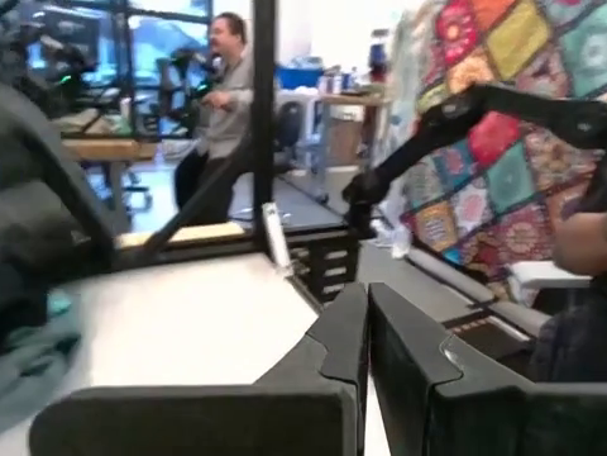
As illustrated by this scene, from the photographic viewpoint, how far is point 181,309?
0.659m

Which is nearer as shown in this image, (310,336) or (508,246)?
(310,336)

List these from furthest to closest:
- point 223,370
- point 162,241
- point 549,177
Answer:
1. point 549,177
2. point 162,241
3. point 223,370

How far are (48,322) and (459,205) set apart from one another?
7.983 ft

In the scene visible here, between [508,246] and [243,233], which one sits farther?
[508,246]

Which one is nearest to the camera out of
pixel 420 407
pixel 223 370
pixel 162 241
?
pixel 420 407

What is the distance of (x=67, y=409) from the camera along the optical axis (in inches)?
1.44

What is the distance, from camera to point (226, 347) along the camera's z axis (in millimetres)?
573

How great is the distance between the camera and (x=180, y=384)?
1.643ft

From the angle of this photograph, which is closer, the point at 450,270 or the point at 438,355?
the point at 438,355

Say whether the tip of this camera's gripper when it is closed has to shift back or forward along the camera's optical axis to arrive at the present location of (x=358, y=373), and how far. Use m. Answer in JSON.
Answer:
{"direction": "back", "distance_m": 0.046}

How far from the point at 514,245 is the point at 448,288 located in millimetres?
527

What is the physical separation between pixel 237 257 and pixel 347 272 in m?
0.258

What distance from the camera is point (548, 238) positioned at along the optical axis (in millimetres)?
2049

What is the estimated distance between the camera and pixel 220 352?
1.848 feet

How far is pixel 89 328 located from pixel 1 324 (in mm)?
164

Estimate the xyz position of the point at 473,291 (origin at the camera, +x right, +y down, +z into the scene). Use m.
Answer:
(1.043, 0.392, 2.443)

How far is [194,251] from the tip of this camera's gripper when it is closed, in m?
0.766

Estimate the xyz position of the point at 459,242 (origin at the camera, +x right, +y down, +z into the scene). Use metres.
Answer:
(0.998, 0.093, 2.556)

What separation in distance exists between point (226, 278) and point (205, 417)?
747mm

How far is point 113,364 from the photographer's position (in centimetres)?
52.8

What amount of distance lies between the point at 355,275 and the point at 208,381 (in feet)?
1.698

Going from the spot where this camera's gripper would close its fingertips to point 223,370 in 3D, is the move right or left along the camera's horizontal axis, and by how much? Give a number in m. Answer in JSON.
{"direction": "left", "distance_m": 0.119}

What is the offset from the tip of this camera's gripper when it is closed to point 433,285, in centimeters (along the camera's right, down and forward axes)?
(82.0, 35.1, 248.1)

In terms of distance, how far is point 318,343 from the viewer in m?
0.071

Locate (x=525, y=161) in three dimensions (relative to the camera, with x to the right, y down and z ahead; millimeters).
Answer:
(1190, -356, 2122)

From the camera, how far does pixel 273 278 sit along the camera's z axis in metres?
0.783
